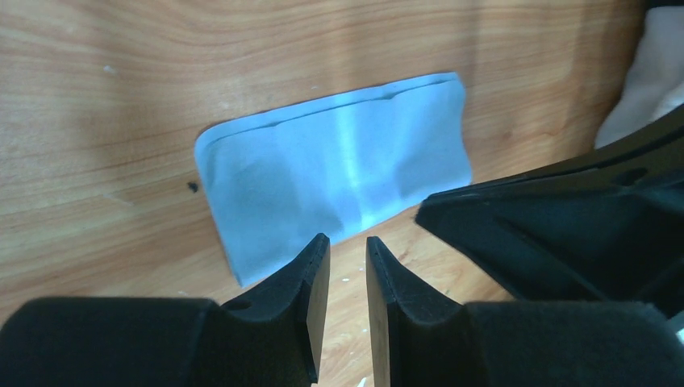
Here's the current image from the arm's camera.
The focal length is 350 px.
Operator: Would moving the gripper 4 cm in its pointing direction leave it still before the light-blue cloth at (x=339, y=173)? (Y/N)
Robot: N
